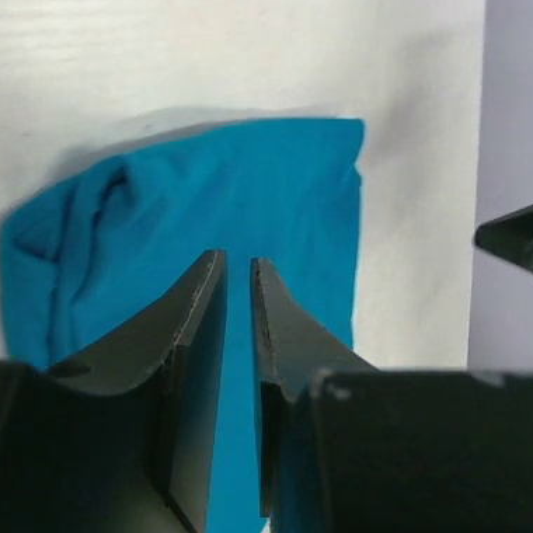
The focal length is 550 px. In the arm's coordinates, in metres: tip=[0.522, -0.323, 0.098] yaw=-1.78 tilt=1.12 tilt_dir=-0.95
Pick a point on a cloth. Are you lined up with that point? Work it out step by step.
Cloth: at (107, 239)
Going straight down, the gripper lands at: (91, 233)
Gap right in the picture ~ 0.006 m
Gap up in the picture ~ -0.003 m
Picture right, in the arm's axes = (cos(yaw), sin(yaw)) = (cos(-1.78), sin(-1.78)) = (-0.208, -0.978)
Picture up, in the arm's axes = (-sin(yaw), cos(yaw)) = (0.978, -0.208)
Move = gap right * picture right + gap up * picture up = 0.006 * (-0.208, -0.978) + (-0.003) * (0.978, -0.208) = (-0.004, -0.005) m
New position = tip + move = (0.522, -0.323) + (-0.004, -0.005) = (0.518, -0.328) m
Length of the move = sqrt((-0.004)**2 + (-0.005)**2) = 0.006 m
Lined up (within 0.02 m)? 0.006 < 0.02, so yes
